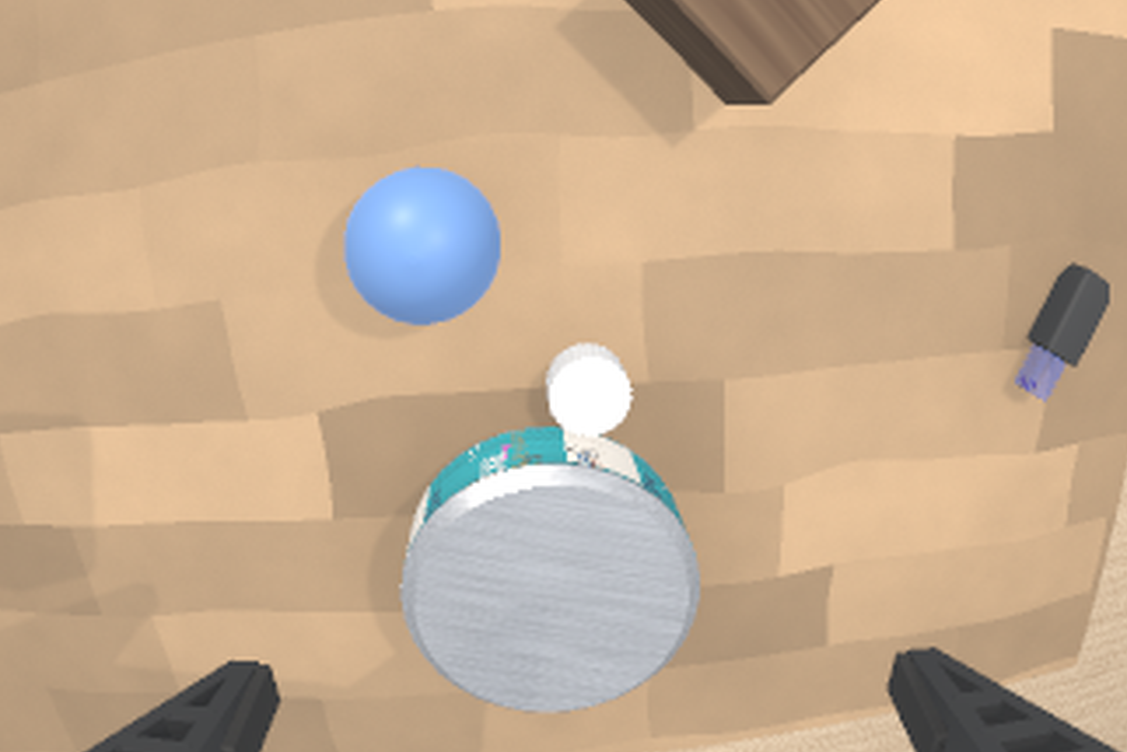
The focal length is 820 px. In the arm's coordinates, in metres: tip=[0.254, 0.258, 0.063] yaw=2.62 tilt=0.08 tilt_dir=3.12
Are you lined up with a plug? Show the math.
Plug: at (1062, 327)
Spot straight below the gripper: (541, 363)
Offset right in the image ≈ 0.164 m
Offset up in the image ≈ 0.011 m
Image right, in the arm's axes = (cos(yaw), sin(yaw)) = (cos(2.62), sin(2.62)) = (-0.867, 0.498)
Image up, in the arm's axes = (-sin(yaw), cos(yaw)) = (-0.498, -0.867)
Move = offset right · image right + offset up · image up = 0.164 · (-0.867, 0.498) + 0.011 · (-0.498, -0.867) = (-0.148, 0.072) m
New position = tip + move = (0.254, 0.258) + (-0.148, 0.072) = (0.106, 0.330) m
Distance to move = √((-0.148)² + 0.072²) = 0.165 m
Lined up (within 0.02 m)? 0.165 ≥ 0.02, so no
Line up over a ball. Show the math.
Ball: at (421, 246)
Spot straight below the gripper: (541, 363)
Offset right in the image ≈ -0.027 m
Offset up in the image ≈ 0.041 m
Image right, in the arm's axes = (cos(yaw), sin(yaw)) = (cos(2.62), sin(2.62)) = (-0.867, 0.498)
Image up, in the arm's axes = (-sin(yaw), cos(yaw)) = (-0.498, -0.867)
Move = offset right · image right + offset up · image up = -0.027 · (-0.867, 0.498) + 0.041 · (-0.498, -0.867) = (0.003, -0.049) m
New position = tip + move = (0.254, 0.258) + (0.003, -0.049) = (0.257, 0.209) m
Distance to move = √(0.003² + (-0.049)²) = 0.049 m
Already lined up (within 0.02 m)? 0.049 ≥ 0.02, so no
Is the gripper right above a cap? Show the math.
Cap: at (589, 389)
Spot straight below the gripper: (541, 363)
Offset right in the image ≈ 0.013 m
Offset up in the image ≈ -0.004 m
Image right, in the arm's axes = (cos(yaw), sin(yaw)) = (cos(2.62), sin(2.62)) = (-0.867, 0.498)
Image up, in the arm's axes = (-sin(yaw), cos(yaw)) = (-0.498, -0.867)
Move = offset right · image right + offset up · image up = 0.013 · (-0.867, 0.498) + (-0.004) · (-0.498, -0.867) = (-0.009, 0.010) m
New position = tip + move = (0.254, 0.258) + (-0.009, 0.010) = (0.245, 0.268) m
Distance to move = √((-0.009)² + 0.010²) = 0.013 m
Lined up (within 0.02 m)? 0.013 < 0.02, so yes
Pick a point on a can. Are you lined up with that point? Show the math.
Can: at (547, 571)
Spot straight below the gripper: (541, 363)
Offset right in the image ≈ -0.001 m
Offset up in the image ≈ -0.048 m
Image right, in the arm's axes = (cos(yaw), sin(yaw)) = (cos(2.62), sin(2.62)) = (-0.867, 0.498)
Image up, in the arm's axes = (-sin(yaw), cos(yaw)) = (-0.498, -0.867)
Move = offset right · image right + offset up · image up = -0.001 · (-0.867, 0.498) + (-0.048) · (-0.498, -0.867) = (0.025, 0.041) m
New position = tip + move = (0.254, 0.258) + (0.025, 0.041) = (0.279, 0.299) m
Distance to move = √(0.025² + 0.041²) = 0.048 m
Lined up (within 0.02 m)? 0.048 ≥ 0.02, so no
